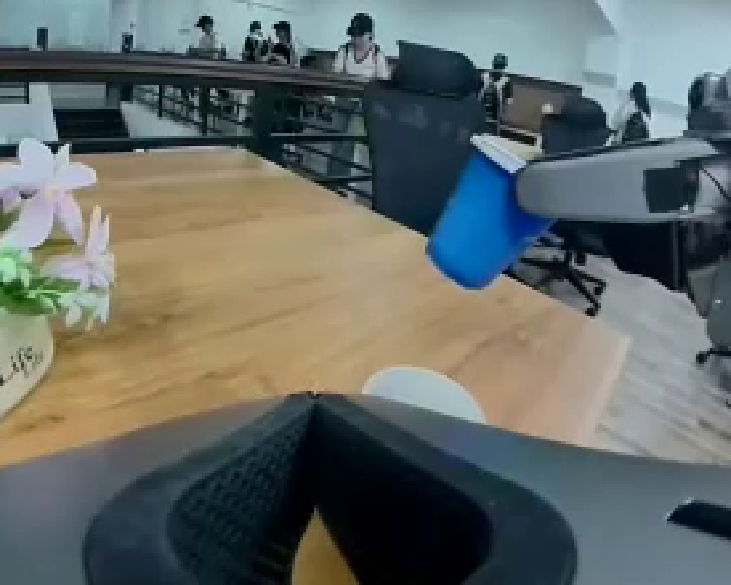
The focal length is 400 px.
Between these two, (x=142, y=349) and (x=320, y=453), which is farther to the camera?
(x=142, y=349)

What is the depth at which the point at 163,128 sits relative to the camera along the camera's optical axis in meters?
4.250

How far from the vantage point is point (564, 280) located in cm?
276.0

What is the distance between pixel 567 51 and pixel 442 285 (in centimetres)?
535.6

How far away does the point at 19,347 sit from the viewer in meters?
0.234

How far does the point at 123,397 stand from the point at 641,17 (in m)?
5.783

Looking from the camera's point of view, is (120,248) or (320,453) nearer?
(320,453)

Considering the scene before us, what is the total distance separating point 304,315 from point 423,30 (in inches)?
231.47

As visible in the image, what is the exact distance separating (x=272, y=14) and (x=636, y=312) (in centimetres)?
602.7

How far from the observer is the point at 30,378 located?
0.250m

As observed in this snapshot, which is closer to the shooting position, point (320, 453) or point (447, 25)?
point (320, 453)

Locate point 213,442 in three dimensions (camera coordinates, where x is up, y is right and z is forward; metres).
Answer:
(-0.034, -0.032, 0.085)

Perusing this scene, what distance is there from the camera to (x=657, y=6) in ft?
11.317

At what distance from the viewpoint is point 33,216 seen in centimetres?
19.4

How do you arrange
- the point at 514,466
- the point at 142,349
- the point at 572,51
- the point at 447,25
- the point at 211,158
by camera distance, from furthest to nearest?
the point at 447,25 → the point at 572,51 → the point at 211,158 → the point at 142,349 → the point at 514,466

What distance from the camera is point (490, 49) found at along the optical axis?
467.6 cm

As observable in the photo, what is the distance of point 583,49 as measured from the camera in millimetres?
4205

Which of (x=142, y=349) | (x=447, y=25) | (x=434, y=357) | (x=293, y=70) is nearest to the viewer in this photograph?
(x=142, y=349)

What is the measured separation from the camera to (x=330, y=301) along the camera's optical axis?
483 millimetres

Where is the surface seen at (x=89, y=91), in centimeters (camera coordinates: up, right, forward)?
(273.8, -392.0, 439.7)

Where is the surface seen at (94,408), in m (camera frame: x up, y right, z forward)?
(-0.097, -0.202, 0.269)

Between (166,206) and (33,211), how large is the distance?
44.2 centimetres

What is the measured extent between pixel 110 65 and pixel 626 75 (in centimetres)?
538.2
